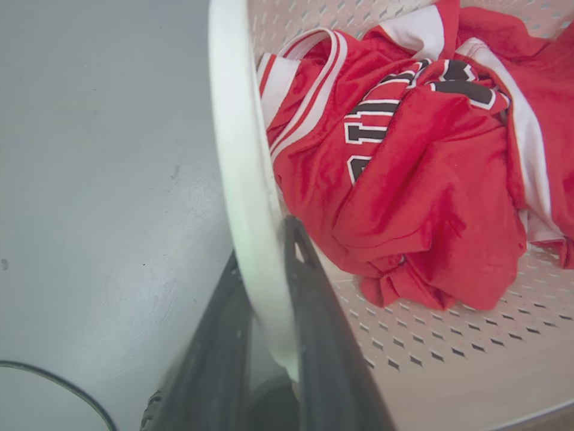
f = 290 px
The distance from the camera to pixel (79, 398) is 33.4 cm.
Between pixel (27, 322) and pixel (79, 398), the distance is 10.7 cm.
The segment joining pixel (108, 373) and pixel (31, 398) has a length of 10.3 cm.
